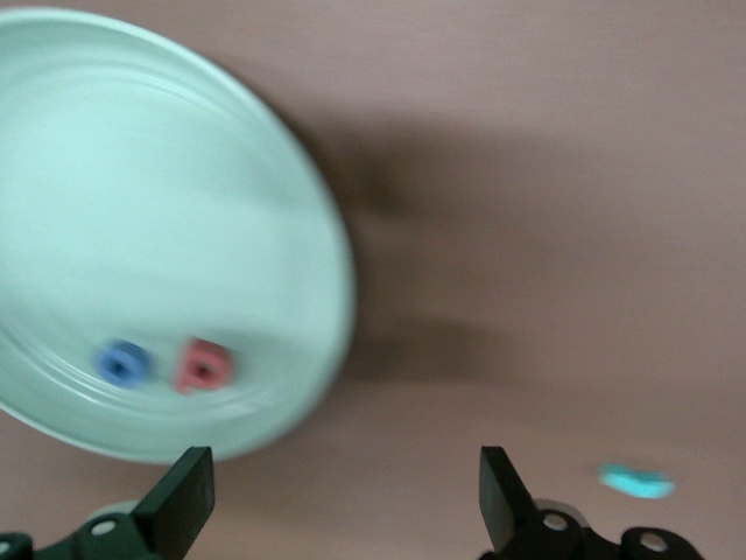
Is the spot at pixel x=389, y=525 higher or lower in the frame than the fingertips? lower
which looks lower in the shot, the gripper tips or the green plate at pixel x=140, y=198 the gripper tips
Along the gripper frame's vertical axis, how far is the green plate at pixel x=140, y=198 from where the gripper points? up: 9.7 cm
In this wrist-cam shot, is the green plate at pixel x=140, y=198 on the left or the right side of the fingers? left
